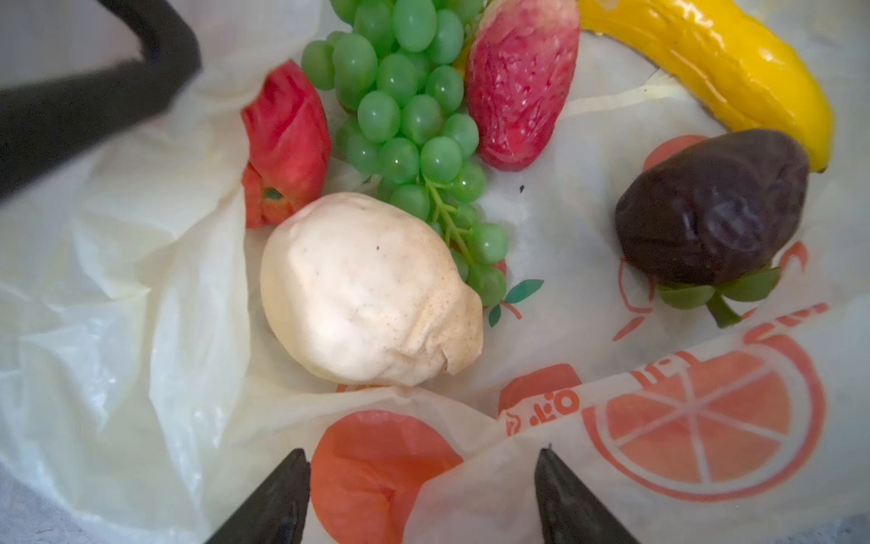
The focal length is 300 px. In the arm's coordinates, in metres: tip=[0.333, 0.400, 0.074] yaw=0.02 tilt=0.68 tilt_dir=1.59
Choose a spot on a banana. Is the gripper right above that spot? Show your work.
Banana: at (741, 70)
Going straight down, the gripper lands at: (416, 428)
Error right in the image: about 0.159 m
Error up in the image: about 0.160 m
Image right, in the arm's axes = (cos(yaw), sin(yaw)) = (cos(0.02), sin(0.02)) = (1.000, 0.020)
Image up, in the arm's axes = (-sin(yaw), cos(yaw)) = (-0.020, 1.000)
Move = error right * image right + error up * image up = 0.159 * (1.000, 0.020) + 0.160 * (-0.020, 1.000) = (0.156, 0.163) m
Target = tip + move = (0.333, 0.400) + (0.156, 0.163) = (0.489, 0.563) m
Distance to move = sqrt(0.156^2 + 0.163^2) = 0.226 m
Lined up (within 0.02 m)? 0.226 >= 0.02, so no
